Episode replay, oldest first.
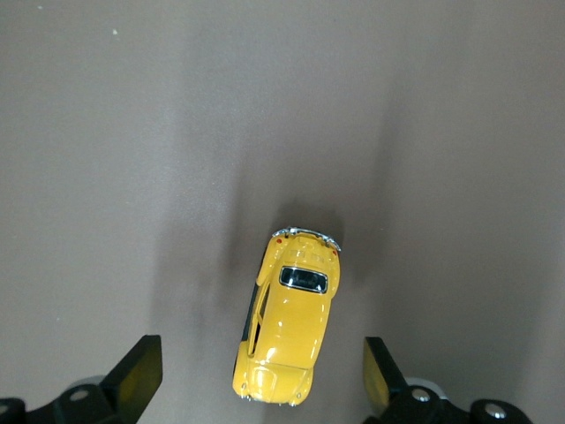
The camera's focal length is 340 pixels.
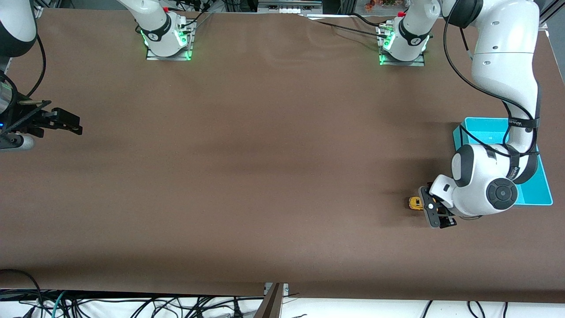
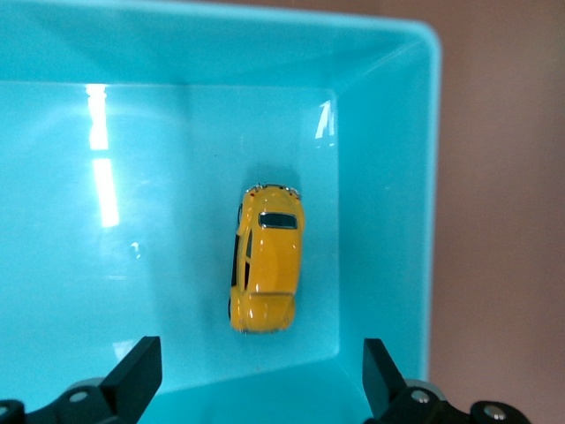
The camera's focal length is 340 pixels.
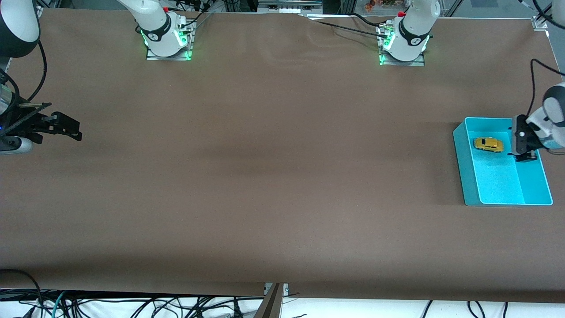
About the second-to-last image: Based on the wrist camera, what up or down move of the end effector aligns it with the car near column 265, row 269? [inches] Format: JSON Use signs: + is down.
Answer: {"down_in": -0.9}
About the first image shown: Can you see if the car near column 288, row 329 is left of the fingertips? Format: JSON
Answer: {"estimate": false}
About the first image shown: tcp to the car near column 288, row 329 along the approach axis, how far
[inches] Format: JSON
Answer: {"estimate_in": 0.7}
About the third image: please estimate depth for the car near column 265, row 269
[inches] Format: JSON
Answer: {"estimate_in": 8.8}
